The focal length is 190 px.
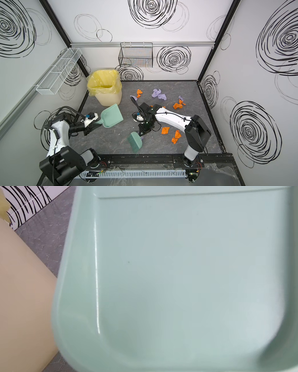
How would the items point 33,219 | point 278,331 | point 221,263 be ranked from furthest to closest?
point 33,219 → point 221,263 → point 278,331

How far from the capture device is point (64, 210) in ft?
1.818

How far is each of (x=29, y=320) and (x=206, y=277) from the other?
238 millimetres

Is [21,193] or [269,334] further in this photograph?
[21,193]

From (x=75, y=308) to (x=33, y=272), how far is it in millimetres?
178

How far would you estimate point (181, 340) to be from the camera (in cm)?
11.0

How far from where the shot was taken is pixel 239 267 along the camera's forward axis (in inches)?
4.43

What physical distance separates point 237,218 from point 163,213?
4.9cm

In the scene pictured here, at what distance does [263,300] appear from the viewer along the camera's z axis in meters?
0.103

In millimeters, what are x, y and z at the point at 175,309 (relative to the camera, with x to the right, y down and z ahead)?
(16, 17, 116)

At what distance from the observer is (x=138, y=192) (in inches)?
5.77

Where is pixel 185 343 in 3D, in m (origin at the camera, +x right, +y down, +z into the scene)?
(0.022, 0.035, 0.109)

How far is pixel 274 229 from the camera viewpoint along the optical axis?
4.45 inches

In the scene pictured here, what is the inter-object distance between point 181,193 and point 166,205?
0.013m

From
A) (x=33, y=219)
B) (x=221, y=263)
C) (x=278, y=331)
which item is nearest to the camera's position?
(x=278, y=331)

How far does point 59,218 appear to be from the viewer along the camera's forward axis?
54.1cm

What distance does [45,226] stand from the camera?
0.535 m

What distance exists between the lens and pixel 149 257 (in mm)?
131

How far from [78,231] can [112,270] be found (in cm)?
2.7

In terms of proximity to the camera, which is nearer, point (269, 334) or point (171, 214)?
point (269, 334)

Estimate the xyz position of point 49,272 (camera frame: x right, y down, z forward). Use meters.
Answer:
(-0.128, -0.005, 0.299)

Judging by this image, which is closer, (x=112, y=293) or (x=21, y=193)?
(x=112, y=293)
